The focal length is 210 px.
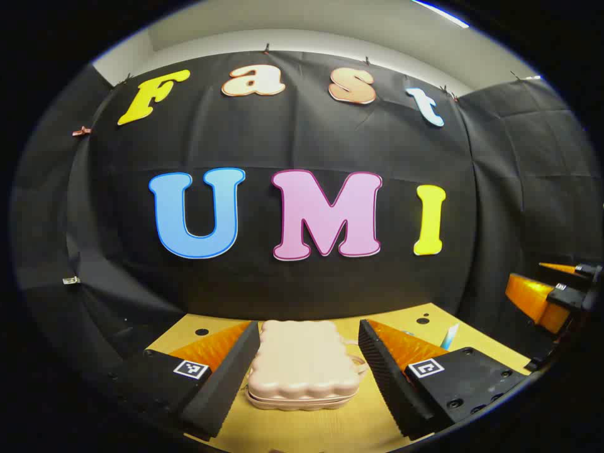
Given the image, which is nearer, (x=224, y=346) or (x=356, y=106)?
(x=224, y=346)

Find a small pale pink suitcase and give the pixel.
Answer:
(301, 365)

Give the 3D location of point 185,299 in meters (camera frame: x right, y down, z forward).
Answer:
(-0.432, 0.304, 0.610)

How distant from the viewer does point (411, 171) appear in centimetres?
62.1

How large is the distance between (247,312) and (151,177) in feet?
2.065

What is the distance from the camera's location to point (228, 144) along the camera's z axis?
1.814ft

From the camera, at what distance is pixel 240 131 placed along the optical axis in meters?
0.553

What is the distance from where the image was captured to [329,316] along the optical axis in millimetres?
648

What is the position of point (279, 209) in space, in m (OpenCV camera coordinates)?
(-0.066, -0.056, 0.592)

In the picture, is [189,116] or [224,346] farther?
[189,116]

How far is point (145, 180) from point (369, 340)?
771 millimetres

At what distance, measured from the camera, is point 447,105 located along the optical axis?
634 millimetres

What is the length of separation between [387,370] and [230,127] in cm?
70.9

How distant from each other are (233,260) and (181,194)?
0.287m

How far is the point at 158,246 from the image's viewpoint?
561mm

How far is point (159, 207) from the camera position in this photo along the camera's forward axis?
0.530 metres

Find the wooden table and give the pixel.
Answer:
(309, 431)

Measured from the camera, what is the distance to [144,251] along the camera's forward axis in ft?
1.826
